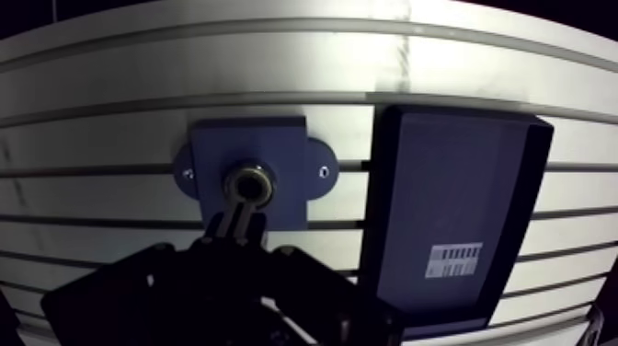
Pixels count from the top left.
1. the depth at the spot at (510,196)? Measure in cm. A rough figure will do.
26cm
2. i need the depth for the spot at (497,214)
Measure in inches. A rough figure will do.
11in
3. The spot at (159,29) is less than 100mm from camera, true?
no
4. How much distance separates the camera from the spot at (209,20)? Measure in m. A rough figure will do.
0.21m
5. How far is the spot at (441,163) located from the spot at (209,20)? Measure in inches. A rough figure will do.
8in
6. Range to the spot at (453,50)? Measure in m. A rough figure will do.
0.22m
